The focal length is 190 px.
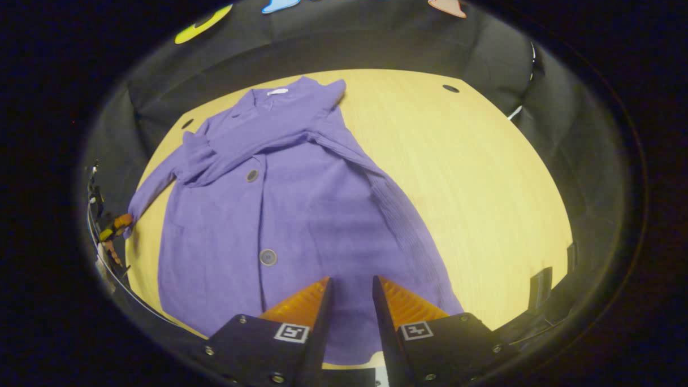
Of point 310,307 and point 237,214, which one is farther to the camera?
point 237,214

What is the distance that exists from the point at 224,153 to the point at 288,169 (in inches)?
5.25

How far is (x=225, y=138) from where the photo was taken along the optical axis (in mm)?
278

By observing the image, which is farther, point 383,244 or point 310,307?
point 383,244

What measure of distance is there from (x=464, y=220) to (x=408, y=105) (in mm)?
288

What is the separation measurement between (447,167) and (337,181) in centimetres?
16.4

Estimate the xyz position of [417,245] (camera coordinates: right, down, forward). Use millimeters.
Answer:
(77, 61, 171)

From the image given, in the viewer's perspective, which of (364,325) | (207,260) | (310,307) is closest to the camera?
(310,307)

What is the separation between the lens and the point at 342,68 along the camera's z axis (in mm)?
461

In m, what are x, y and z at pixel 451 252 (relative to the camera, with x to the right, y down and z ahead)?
(0.126, 0.078, 0.174)

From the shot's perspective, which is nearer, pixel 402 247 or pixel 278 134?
pixel 402 247

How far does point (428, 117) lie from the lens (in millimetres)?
302

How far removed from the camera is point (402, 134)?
0.27 metres

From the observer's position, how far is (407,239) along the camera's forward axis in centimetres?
17.7

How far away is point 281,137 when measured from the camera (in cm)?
24.8

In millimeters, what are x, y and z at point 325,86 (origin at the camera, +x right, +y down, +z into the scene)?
(-44, -272, 335)

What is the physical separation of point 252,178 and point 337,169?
4.63 inches

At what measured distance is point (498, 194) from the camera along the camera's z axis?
207 mm

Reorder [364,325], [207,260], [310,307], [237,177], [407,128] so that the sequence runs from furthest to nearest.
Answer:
1. [407,128]
2. [237,177]
3. [207,260]
4. [364,325]
5. [310,307]

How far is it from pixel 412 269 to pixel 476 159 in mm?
233

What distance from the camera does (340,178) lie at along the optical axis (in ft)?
0.74

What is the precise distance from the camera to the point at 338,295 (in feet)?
0.51

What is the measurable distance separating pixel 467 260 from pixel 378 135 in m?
0.24
